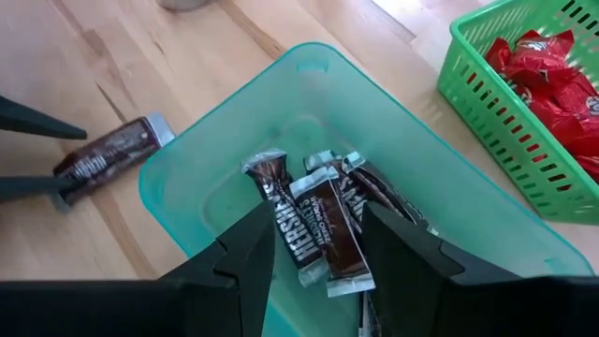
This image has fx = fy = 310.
Query: How far do the fingertips need to slide left or right to match up with the teal bin @ [187, 168]? Answer in a sentence.
Result: The lateral offset of the teal bin @ [187, 168] from the gripper fingertips is 7.2 cm left.
Query: How far in the gripper's pointing direction does the teal bin @ [187, 168] lie beyond the fingertips? Answer in a sentence.
Result: The teal bin @ [187, 168] lies ahead of the gripper tips, along the gripper axis, by 6.3 cm.
